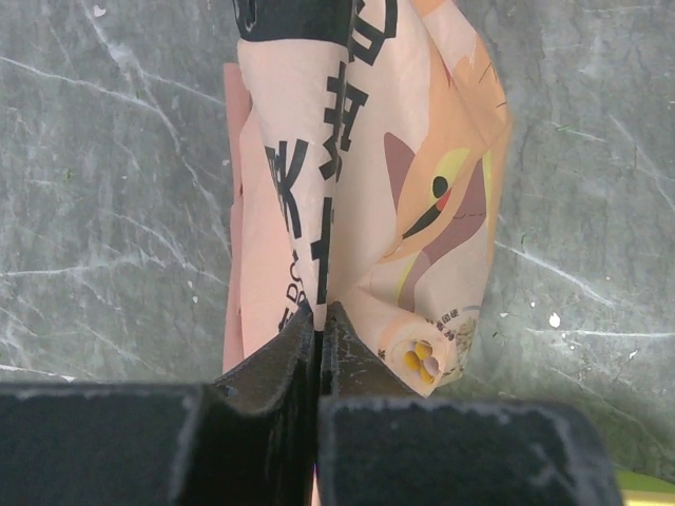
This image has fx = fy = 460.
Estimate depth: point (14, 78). The camera is 33.0 cm from point (14, 78).
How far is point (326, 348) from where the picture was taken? Maybe 10.1 cm.
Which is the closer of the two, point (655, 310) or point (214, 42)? Point (655, 310) is nearer.
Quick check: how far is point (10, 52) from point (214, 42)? I get 15.9 cm.
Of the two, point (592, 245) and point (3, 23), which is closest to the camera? Point (592, 245) is in front.
